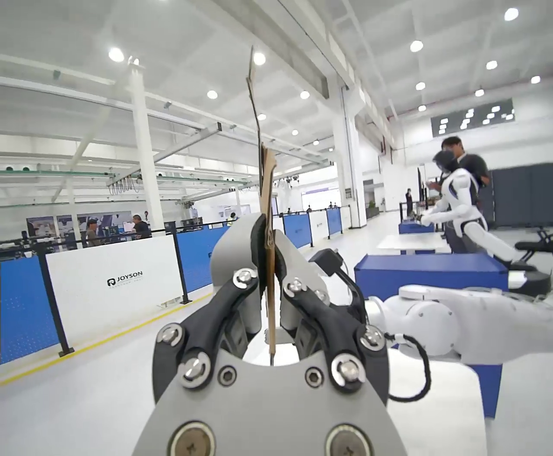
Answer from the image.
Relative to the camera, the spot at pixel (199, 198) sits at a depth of 6.3m.
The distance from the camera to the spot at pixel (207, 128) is 4.2m.
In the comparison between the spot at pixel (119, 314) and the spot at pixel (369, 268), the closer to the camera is the spot at pixel (369, 268).
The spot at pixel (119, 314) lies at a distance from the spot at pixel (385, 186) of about 8.9m.
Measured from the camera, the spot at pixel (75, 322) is 2.0m away.
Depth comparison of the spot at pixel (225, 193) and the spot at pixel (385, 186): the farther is the spot at pixel (385, 186).
